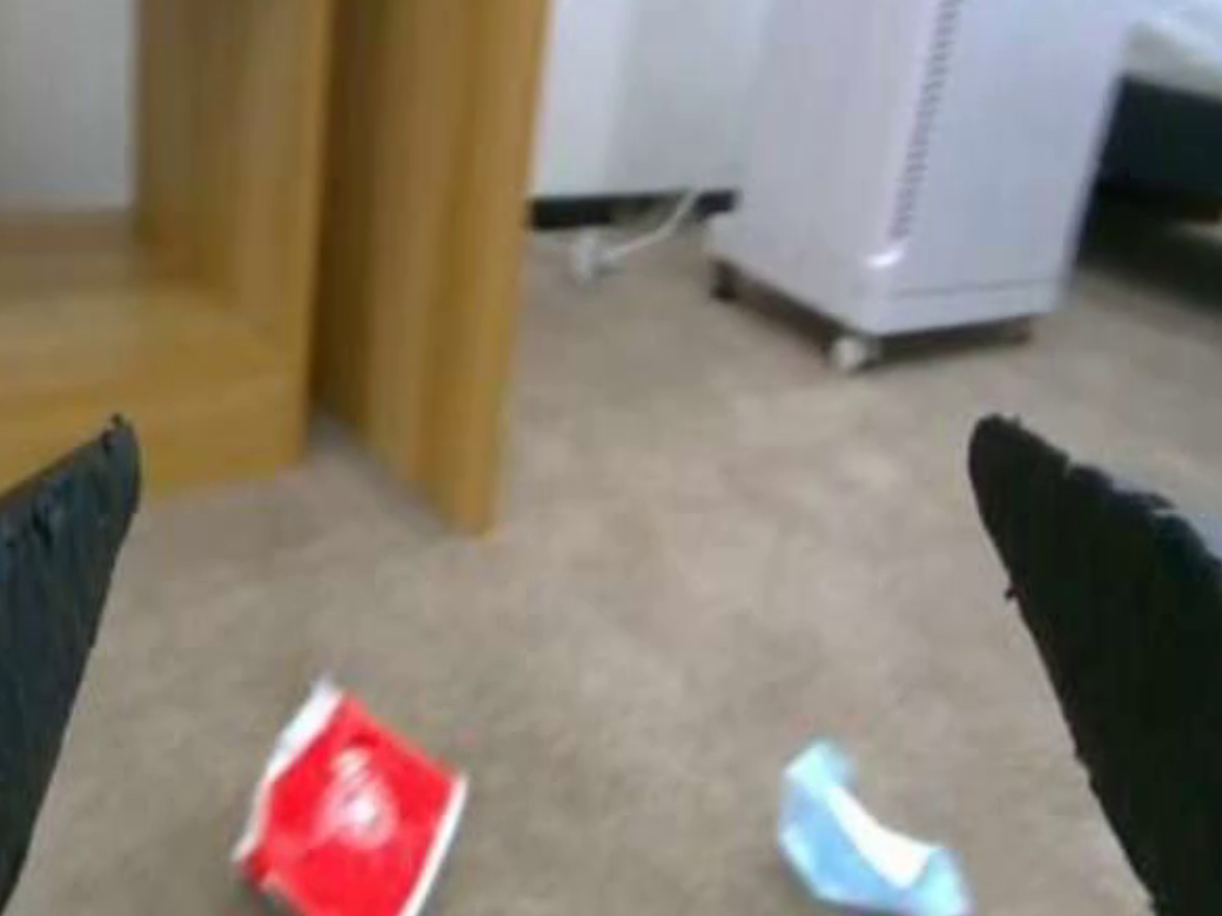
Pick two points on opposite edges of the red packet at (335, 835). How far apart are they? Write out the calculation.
True size ≈ 9.6 cm
Opposite edges: (256, 794), (430, 886)
Size in the image = sqrt((430 - 256)^2 + (886 - 794)^2) = 197 px
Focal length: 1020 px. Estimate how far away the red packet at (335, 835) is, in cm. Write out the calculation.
Depth = focal length * true size / size in the image = 1020 * 9.6 / 197 = 49.7 cm
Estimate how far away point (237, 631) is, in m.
0.711
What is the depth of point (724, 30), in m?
1.813
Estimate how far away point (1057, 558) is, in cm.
10.9
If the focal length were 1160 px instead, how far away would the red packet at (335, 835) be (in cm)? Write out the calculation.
Depth = focal length * true size / size in the image = 1160 * 9.6 / 197 = 56.5 cm
